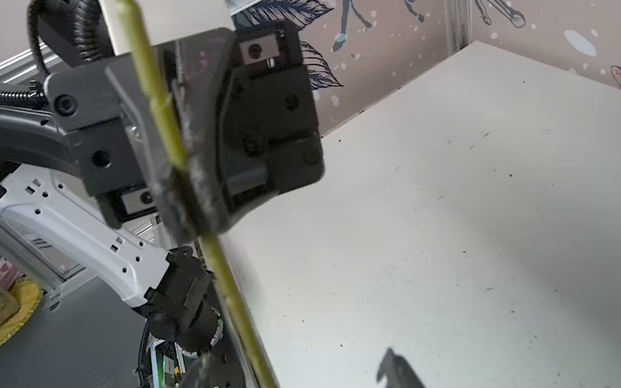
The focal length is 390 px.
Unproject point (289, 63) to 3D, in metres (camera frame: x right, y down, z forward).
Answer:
(-0.010, -0.054, 0.163)

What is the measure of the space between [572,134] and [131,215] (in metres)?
0.688

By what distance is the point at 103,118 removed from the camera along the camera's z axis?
0.142 m

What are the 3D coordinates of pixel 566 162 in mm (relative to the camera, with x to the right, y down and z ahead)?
(390, -48, 599)

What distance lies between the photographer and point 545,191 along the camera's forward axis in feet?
1.894

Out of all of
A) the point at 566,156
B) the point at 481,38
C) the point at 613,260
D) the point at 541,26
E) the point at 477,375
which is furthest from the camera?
the point at 481,38

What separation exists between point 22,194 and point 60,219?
0.044m

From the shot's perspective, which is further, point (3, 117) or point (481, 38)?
point (481, 38)

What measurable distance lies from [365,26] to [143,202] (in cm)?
75.7

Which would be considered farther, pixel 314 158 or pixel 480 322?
pixel 480 322

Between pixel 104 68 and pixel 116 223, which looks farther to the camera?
pixel 116 223

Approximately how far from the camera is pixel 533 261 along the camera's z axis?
0.518 metres

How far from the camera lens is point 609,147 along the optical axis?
1.945 feet

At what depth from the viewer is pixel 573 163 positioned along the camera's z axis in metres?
0.594

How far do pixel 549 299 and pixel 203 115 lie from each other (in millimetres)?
516

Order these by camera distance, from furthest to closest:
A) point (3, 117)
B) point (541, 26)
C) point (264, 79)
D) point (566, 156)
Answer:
point (541, 26)
point (566, 156)
point (3, 117)
point (264, 79)

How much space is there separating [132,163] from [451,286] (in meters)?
0.472

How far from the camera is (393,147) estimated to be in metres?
0.734

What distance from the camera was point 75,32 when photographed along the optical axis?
195 mm

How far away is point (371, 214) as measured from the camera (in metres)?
0.649

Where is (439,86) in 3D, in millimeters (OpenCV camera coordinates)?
(275, -220, 816)

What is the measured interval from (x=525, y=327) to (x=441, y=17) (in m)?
0.681

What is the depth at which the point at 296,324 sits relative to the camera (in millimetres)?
563
